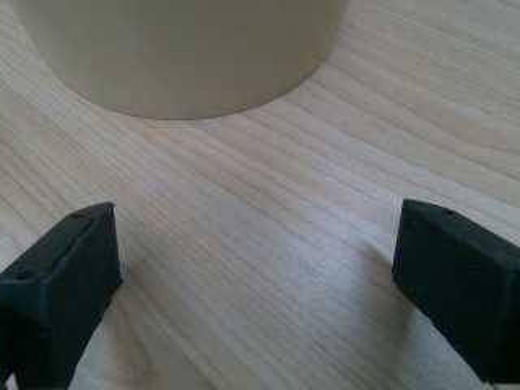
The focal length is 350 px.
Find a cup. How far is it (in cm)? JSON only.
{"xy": [160, 59], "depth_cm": 10.7}
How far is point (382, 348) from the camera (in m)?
0.09
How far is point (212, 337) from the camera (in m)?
0.09
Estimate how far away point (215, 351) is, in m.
0.09
